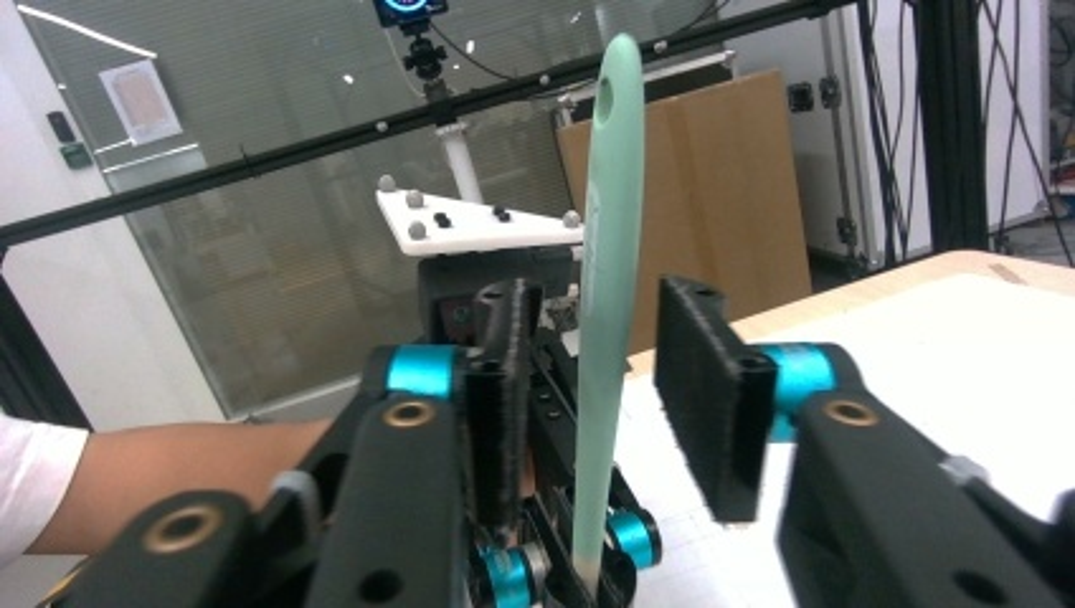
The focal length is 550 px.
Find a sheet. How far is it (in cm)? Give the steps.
Location: (138, 102)
Edges: (117, 112), (164, 91)
Size in pixels = √((164 - 117)² + (112 - 91)²) = 51 px
Real size ≈ 20.2 cm
Distance from the camera = focal length · real size / size in pixels = 550 · 20.2 / 51 = 217.8 cm
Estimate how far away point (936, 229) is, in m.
1.34
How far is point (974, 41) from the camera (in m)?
1.17
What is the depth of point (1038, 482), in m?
0.30
